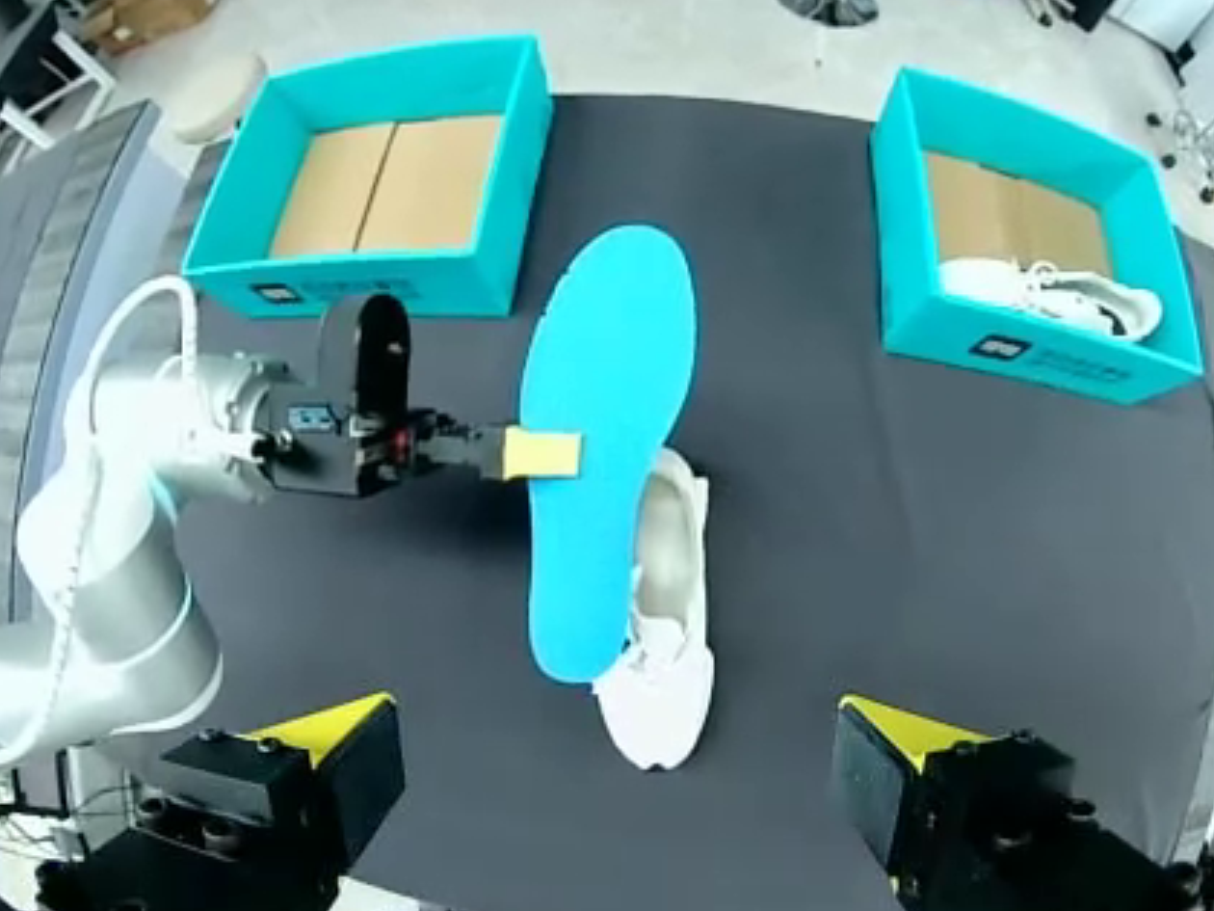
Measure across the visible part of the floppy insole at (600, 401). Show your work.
Real span ≈ 25.1 cm
Endpoints: (536, 656), (644, 227)
Span in the image = √((644 - 536)² + (656 - 227)²) = 442 px
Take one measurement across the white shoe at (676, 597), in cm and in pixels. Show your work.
Real span ≈ 27.0 cm
Endpoints: (633, 762), (707, 482)
Span in the image = √((707 - 633)² + (762 - 482)²) = 290 px
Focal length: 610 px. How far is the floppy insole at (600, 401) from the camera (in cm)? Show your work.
Distance from the camera = focal length · real span / span in the image = 610 · 25.1 / 442 = 34.6 cm
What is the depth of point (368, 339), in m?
0.299
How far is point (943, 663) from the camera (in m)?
0.544
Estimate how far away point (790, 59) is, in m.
1.541
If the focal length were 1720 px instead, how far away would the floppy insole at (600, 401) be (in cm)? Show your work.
Distance from the camera = focal length · real span / span in the image = 1720 · 25.1 / 442 = 97.7 cm
